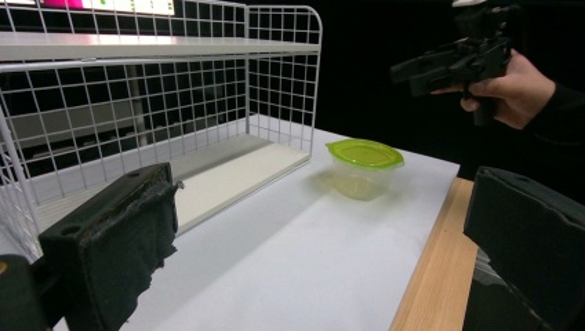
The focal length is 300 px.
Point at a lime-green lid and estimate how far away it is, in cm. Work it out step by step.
Position in the image: (364, 153)
Endpoints: (328, 147), (403, 159)
Size in pixels = sqrt((403 - 328)^2 + (159 - 147)^2) = 76 px
Physical size ≈ 10.6 cm
Depth = focal length * physical size / size in pixels = 300 * 10.6 / 76 = 41.8 cm
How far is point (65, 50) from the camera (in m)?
0.20
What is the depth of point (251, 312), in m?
0.25
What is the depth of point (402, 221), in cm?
39.1
